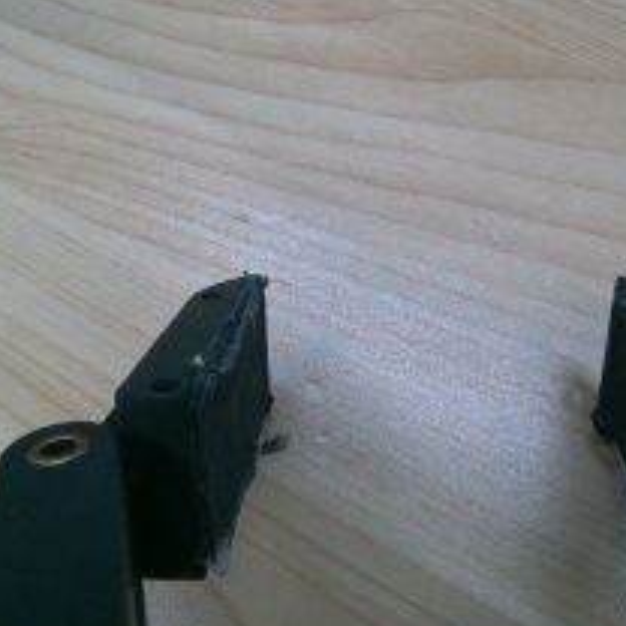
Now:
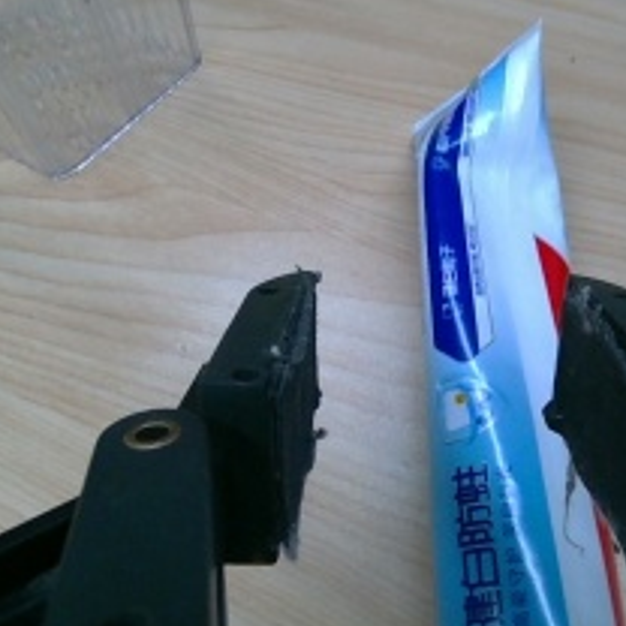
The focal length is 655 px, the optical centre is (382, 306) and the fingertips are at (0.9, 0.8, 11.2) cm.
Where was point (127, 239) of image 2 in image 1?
[374, 77]
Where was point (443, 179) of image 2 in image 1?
out of view
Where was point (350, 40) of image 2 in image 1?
out of view
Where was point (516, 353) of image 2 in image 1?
out of view
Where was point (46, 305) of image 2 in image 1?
[258, 159]
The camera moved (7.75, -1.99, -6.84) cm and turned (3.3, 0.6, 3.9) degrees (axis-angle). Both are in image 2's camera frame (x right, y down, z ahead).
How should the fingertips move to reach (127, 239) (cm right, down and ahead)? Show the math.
In image 1: (374, 77)
Lens distortion: small
With the camera's turn undone = (374, 77) rotated by (-3.3, -0.6, -3.9) degrees = (353, 120)
Parallax in x = 353 - 127 = 226 px
Pixels from centre = 353 - 382 = -29 px
Depth = (focal length * move right - pixels from centre * move ahead) / parallax = (655 * 7.75 - (-29) * (-6.84)) / 226 = (5076.25 - 198.36) / 226 = 4877.89 / 226 = 21.6 cm
Right of the camera = (x - centre x) * depth / focal length = (127 - 382) * 21.6 / 655 = -8.4 cm
Down from the camera = (y - centre y) * depth / focal length = (239 - 306) * 21.6 / 655 = -2.2 cm
Offset = (right, down, depth) - fingertips = (-8.4, -2.2, 21.6) - (0.9, 0.8, 11.2) = (-9.3, -3.0, 10.4) cm
Between the fingers? no
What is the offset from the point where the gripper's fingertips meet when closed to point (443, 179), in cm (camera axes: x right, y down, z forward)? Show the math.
In image 1: out of view, so can't triangulate
Estimated depth ~ 17.8 cm
Right of the camera = (x - centre x) * depth / focal length = (443 - 382) * 17.8 / 655 = 1.7 cm
Down from the camera = (y - centre y) * depth / focal length = (179 - 306) * 17.8 / 655 = -3.5 cm
Offset = (right, down, depth) - fingertips = (1.7, -3.5, 17.8) - (0.9, 0.8, 11.2) = (0.8, -4.3, 6.6) cm
Between the fingers? no
